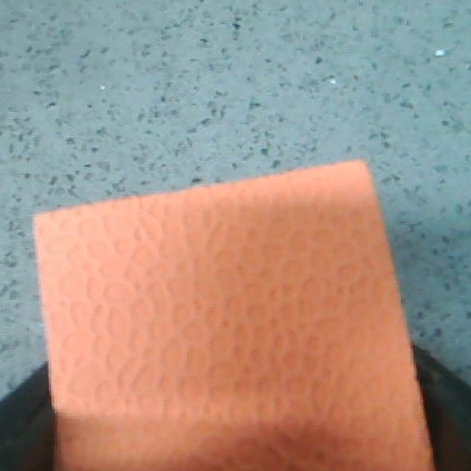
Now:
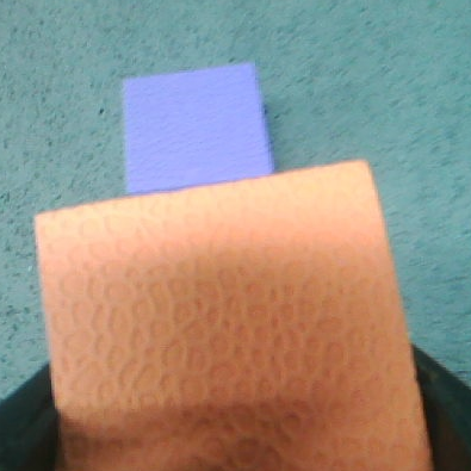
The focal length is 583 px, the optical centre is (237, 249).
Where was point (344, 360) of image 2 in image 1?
moved
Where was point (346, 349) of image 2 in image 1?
moved
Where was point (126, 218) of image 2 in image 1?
moved
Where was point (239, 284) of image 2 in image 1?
moved
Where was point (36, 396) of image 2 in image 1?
on the gripper
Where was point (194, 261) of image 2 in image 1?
moved
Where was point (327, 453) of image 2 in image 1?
moved
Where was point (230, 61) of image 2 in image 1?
out of view
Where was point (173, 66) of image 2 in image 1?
out of view
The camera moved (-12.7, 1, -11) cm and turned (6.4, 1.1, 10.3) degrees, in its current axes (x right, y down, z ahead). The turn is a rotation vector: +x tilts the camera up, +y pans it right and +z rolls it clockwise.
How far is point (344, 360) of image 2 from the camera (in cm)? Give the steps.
Match in image 1: it moved, so can't triangulate
Depth ≈ 9.4 cm
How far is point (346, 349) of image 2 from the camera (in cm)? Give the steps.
Match in image 1: it moved, so can't triangulate
Depth ≈ 9.4 cm
